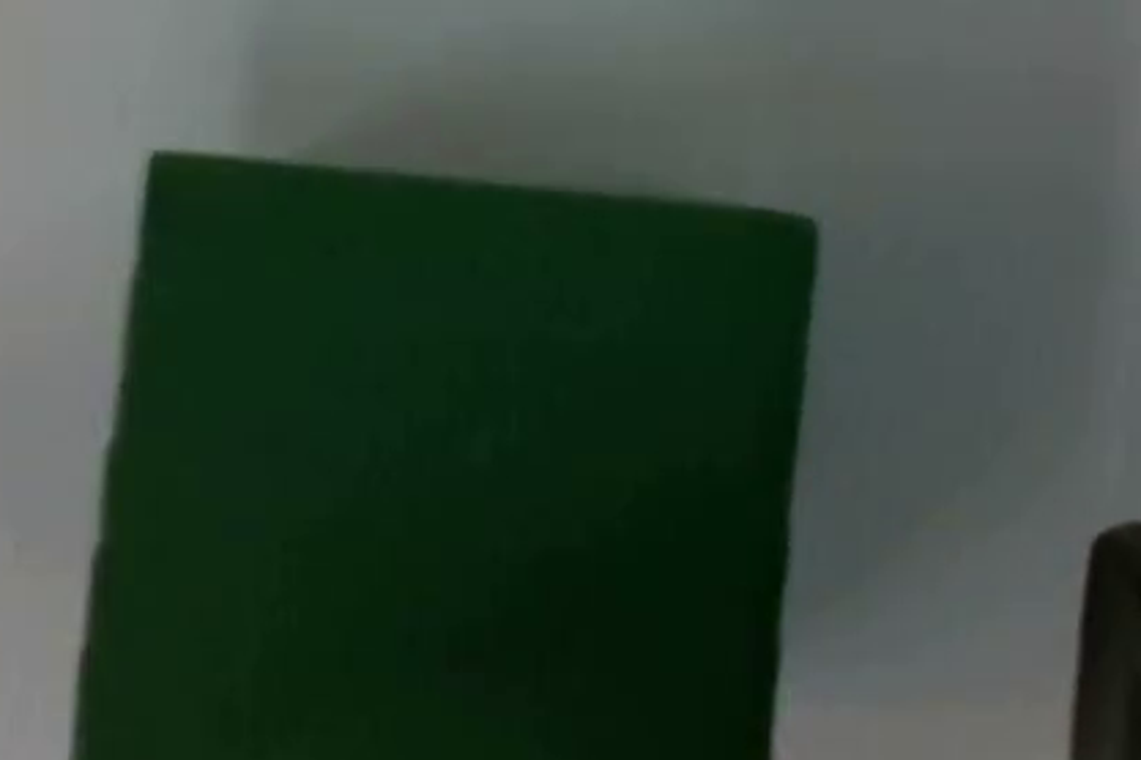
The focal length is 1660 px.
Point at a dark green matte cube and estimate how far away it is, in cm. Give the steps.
Location: (447, 490)
Opposite edges: (107, 477), (785, 538)
Span in the image = √((785 - 107)² + (538 - 477)²) = 681 px
Real span ≈ 4.9 cm
Depth = focal length × real span / span in the image = 1660 × 4.9 / 681 = 11.9 cm
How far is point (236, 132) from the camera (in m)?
0.17
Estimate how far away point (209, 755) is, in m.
0.12
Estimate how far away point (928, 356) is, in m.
0.17
